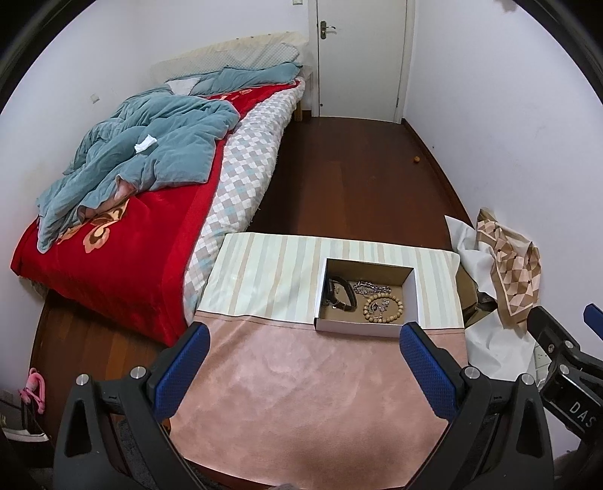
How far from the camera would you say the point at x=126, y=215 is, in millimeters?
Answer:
541 millimetres.
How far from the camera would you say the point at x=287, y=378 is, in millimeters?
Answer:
357 millimetres.
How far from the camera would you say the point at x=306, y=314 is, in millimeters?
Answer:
426 millimetres.
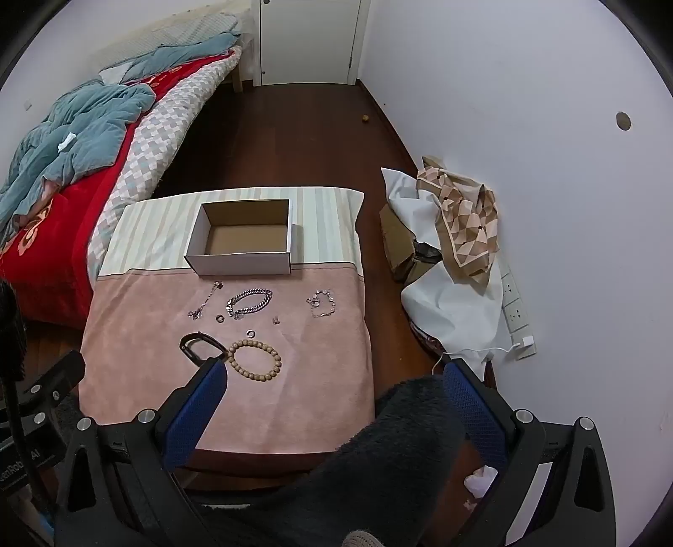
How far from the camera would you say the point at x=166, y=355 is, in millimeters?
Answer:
357 millimetres.
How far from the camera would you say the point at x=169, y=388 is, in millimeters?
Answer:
335 millimetres.
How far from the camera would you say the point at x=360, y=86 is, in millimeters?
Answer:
1815 millimetres.
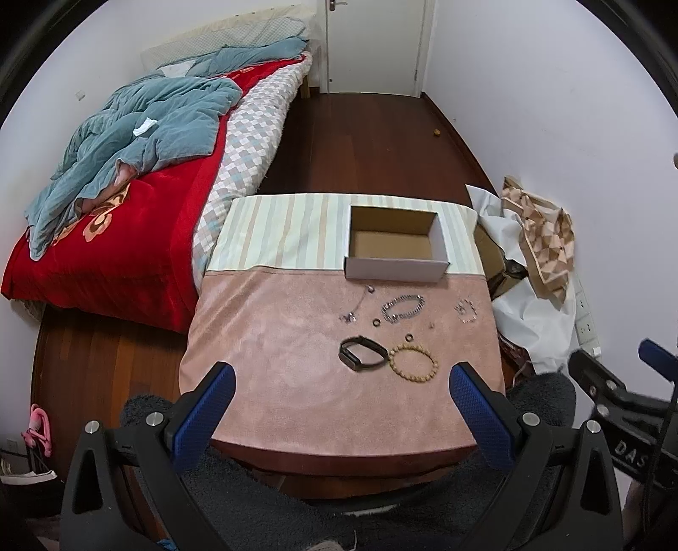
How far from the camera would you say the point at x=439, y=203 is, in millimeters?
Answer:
567 millimetres.
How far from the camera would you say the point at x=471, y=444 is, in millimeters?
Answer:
325 millimetres.
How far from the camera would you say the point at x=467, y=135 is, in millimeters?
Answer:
1299 millimetres.
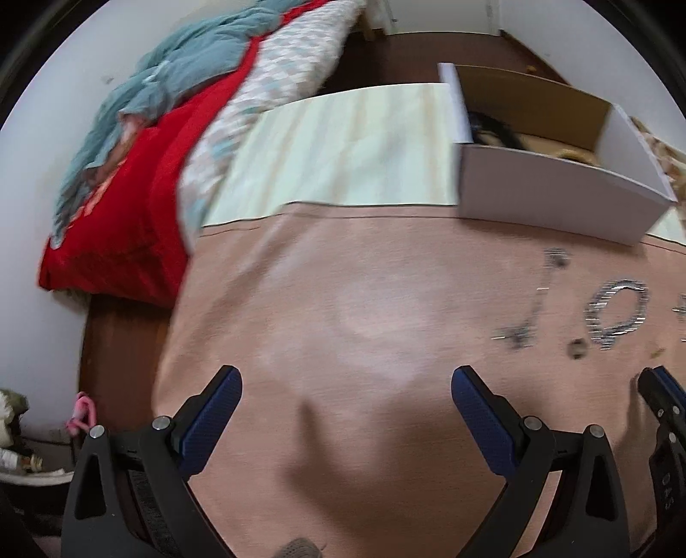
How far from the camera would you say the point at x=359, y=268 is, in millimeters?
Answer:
176 millimetres.
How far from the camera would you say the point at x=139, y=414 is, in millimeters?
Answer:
740 millimetres.
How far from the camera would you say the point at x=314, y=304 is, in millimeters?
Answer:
176 millimetres.
